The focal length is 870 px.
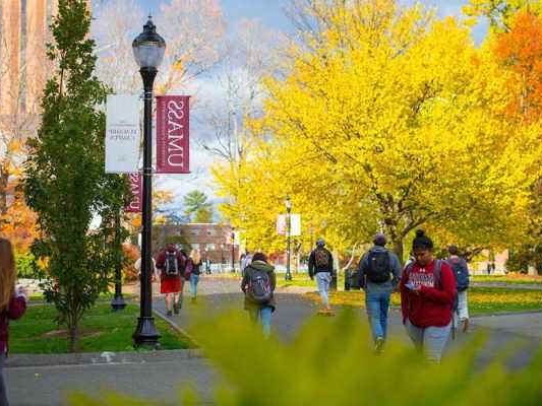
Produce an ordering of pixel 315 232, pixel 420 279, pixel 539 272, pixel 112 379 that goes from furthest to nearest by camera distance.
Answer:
pixel 539 272
pixel 315 232
pixel 112 379
pixel 420 279

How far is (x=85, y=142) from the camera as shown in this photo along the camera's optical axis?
14582mm

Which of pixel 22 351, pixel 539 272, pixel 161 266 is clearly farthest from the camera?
pixel 539 272

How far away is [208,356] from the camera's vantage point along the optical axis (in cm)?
85

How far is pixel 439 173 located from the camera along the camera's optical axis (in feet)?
89.0

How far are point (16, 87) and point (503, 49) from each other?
23.6 metres

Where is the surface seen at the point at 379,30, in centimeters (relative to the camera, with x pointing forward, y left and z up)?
(3025, -376, 595)

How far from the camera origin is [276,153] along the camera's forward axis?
33.9 m

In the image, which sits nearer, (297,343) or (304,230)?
(297,343)

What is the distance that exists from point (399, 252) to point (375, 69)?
6.41 m

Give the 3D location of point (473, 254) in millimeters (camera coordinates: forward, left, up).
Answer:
(34243, -7897, -2004)

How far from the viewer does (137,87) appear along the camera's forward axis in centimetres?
4066

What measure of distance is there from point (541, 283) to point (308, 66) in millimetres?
22407

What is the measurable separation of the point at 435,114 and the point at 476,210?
332cm

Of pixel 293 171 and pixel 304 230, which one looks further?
pixel 304 230

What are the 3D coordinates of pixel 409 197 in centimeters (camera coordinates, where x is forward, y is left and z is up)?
(2810, -443, 18)

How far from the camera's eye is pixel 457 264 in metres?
17.2

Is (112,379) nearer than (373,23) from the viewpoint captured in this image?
Yes

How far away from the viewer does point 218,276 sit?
5986 centimetres

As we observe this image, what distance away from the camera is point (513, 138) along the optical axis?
29.5 metres

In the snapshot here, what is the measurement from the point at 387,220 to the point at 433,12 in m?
7.64

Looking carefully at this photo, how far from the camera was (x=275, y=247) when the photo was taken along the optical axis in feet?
147

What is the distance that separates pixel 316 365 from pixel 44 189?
13741mm
